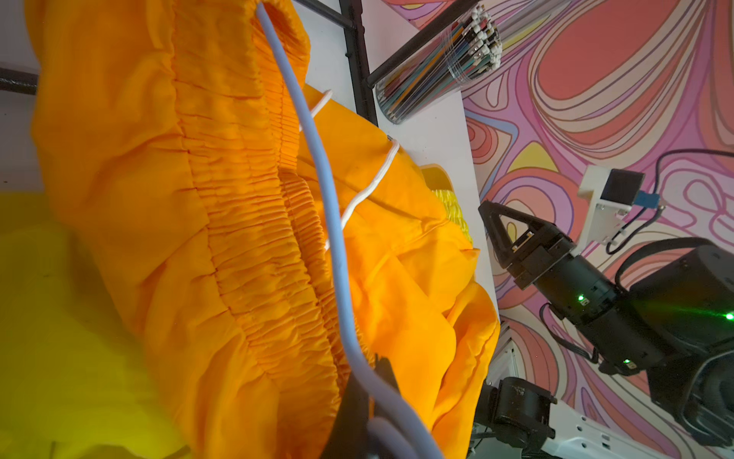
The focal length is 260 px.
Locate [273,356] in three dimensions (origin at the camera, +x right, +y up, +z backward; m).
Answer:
(-0.039, -0.051, -0.107)

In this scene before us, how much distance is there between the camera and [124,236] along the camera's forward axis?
3.99 inches

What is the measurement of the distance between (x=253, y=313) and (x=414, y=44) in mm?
364

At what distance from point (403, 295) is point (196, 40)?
16.9 cm

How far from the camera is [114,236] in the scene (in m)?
0.101

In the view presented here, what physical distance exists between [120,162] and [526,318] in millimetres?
826

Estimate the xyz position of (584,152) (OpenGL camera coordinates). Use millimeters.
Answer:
(493, 156, -584)

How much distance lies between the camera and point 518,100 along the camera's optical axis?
2.231 ft

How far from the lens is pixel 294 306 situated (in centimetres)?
11.0

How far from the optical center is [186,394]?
0.096 meters

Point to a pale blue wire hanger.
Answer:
(329,193)

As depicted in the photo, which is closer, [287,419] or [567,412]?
[287,419]

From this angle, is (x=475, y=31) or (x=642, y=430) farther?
(x=642, y=430)

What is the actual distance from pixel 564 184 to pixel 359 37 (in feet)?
1.824

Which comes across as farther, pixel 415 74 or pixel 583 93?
pixel 583 93

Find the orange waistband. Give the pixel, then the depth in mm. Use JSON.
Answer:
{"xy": [254, 222], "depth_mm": 112}

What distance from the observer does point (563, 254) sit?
0.265 metres

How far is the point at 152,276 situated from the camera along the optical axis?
0.102m

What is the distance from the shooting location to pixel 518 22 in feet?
2.153
